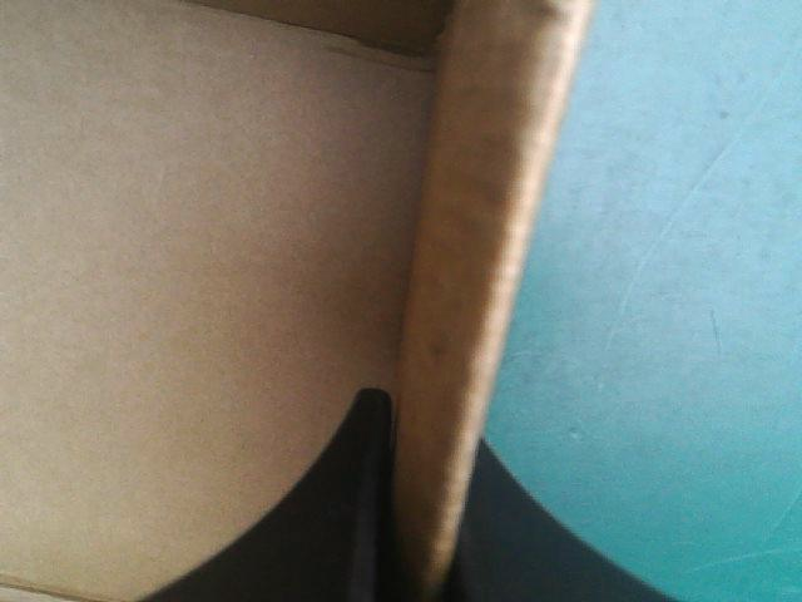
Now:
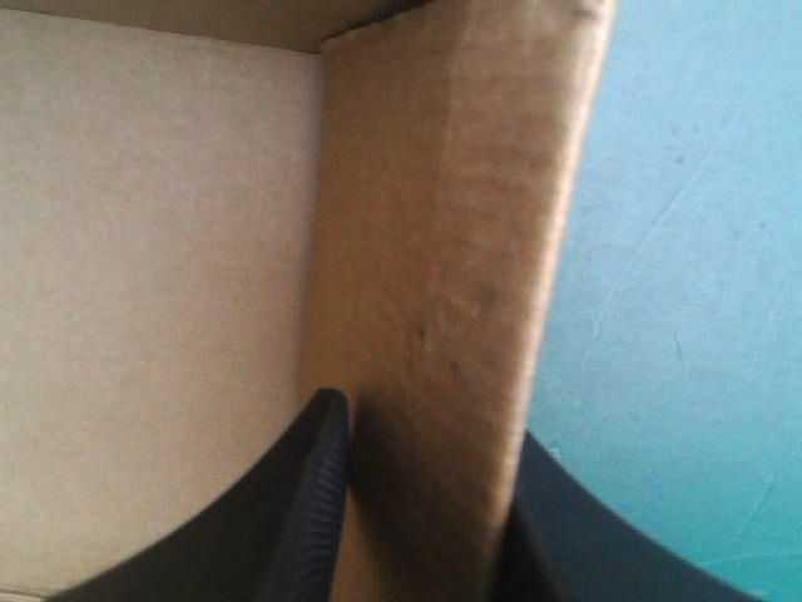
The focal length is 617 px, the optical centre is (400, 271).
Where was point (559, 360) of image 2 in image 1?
[581, 338]
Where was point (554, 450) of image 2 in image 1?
[574, 437]
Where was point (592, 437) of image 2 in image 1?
[616, 422]
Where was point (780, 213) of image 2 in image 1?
out of view
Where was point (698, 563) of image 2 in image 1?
[729, 558]
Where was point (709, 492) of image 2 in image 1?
[744, 483]
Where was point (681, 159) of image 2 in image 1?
[725, 114]
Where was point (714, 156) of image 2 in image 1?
[764, 110]
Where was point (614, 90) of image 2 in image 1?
[651, 34]
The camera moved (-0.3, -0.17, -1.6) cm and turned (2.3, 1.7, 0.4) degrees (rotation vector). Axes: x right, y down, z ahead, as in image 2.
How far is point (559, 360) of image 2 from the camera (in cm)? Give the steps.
In image 1: (581, 338)
Lens distortion: small
Corrected for the turn = (581, 338) rotated by (-2.3, -1.7, -0.4) degrees = (563, 361)
Disparity in x = 563 − 559 = 4 px, too small to triangulate
Depth ≈ 18.3 cm
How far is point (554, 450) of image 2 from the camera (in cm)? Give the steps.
In image 1: (574, 437)
Lens distortion: small
Corrected for the turn = (574, 437) rotated by (-2.3, -1.7, -0.4) degrees = (558, 461)
Disparity in y = 461 − 450 = 11 px
Pixels from centre = 461 − 271 = 190 px
Depth = (focal length × move down − pixels from centre × move ahead) / disparity = (617 × (-0.17) − 190 × (-1.6)) / 11 = (-104.89 − (-304)) / 11 = 199.11 / 11 = 18.1 cm
